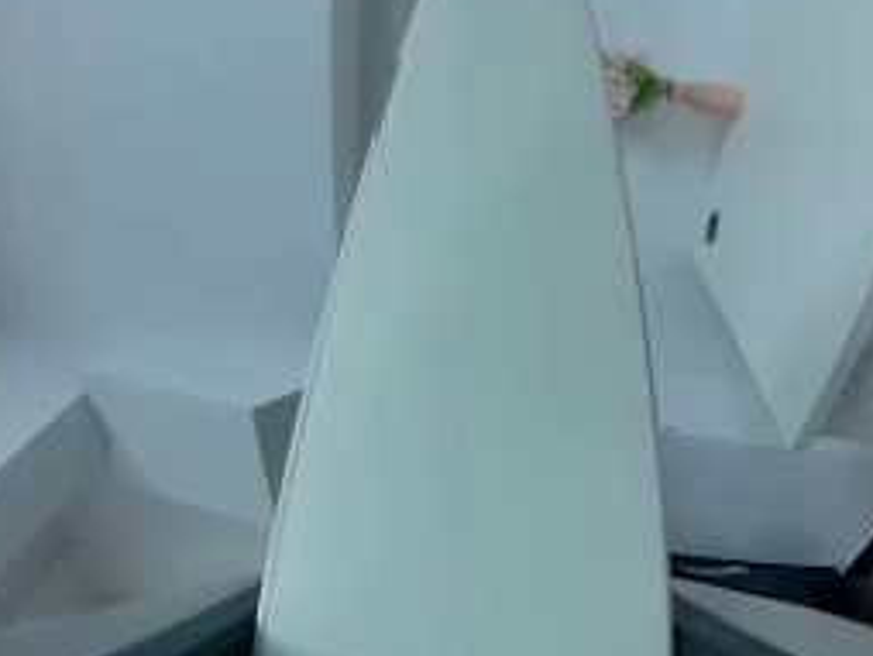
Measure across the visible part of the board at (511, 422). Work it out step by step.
True size ≈ 7.4 cm
Edges: (300, 422), (654, 422)
Size in pixels = 654 - 300 = 354 px
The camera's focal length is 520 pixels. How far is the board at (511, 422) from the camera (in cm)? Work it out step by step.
Distance from the camera = focal length * true size / size in pixels = 520 * 7.4 / 354 = 10.9 cm
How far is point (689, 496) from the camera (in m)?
1.166
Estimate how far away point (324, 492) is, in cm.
10.0
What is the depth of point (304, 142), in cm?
92.7
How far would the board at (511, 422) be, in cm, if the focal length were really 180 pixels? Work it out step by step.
Distance from the camera = focal length * true size / size in pixels = 180 * 7.4 / 354 = 3.8 cm
